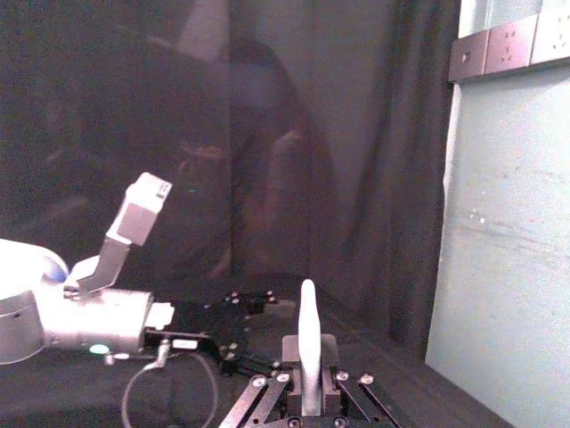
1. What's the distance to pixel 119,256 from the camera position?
28.2 cm.
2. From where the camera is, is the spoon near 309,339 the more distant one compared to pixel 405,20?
No.
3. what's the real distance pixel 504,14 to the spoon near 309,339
83.0 cm.
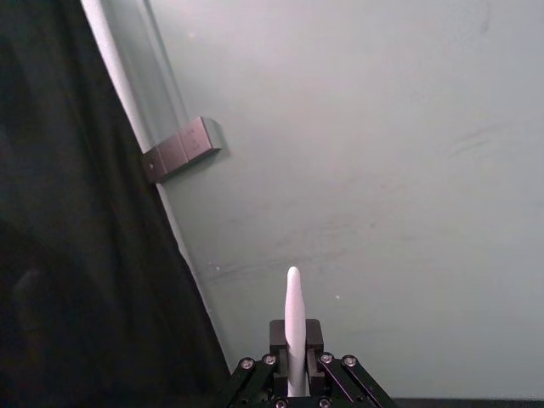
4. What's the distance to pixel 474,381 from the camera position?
65.8 cm.
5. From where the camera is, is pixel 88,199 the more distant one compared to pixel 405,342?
Yes.
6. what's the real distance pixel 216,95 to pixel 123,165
35.0 cm.
